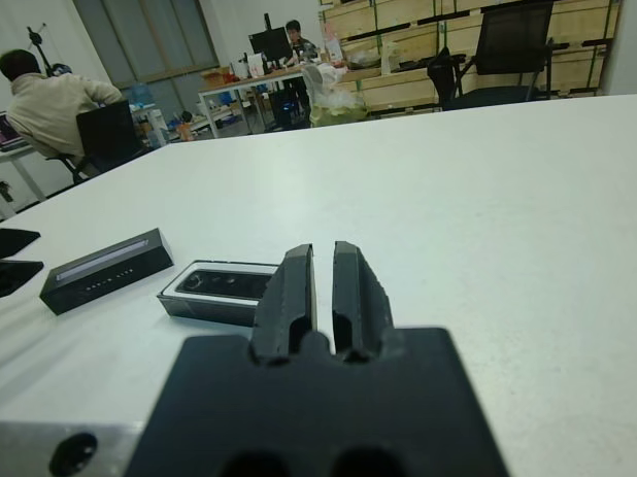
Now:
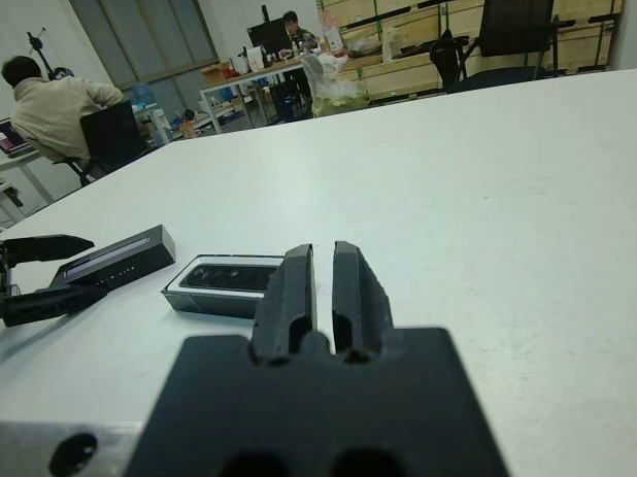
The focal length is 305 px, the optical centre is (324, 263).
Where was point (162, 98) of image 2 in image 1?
[160, 99]
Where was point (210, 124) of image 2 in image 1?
[208, 126]
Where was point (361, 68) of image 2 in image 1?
[360, 80]
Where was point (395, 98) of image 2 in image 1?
[392, 111]
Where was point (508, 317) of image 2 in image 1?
[499, 333]
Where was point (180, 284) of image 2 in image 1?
[176, 289]
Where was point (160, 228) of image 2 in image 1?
[157, 231]
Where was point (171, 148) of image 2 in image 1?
[168, 151]
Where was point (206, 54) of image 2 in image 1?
[207, 57]
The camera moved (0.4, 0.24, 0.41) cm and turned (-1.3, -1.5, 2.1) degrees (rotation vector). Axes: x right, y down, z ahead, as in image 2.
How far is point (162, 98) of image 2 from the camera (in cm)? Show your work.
Same point in image 1: (160, 99)
Lens distortion: small
Without the rotation = (160, 99) rotated by (1.3, 1.5, -2.1) degrees = (162, 98)
Disparity in x = 162 - 162 = 0 px, too small to triangulate
Depth by eye ≈ 392.1 cm
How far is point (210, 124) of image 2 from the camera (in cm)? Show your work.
Same point in image 1: (208, 126)
Lens distortion: small
Without the rotation = (208, 126) rotated by (1.3, 1.5, -2.1) degrees = (211, 123)
Disparity in x = 211 - 210 = 1 px, too small to triangulate
Depth by eye ≈ 401.5 cm
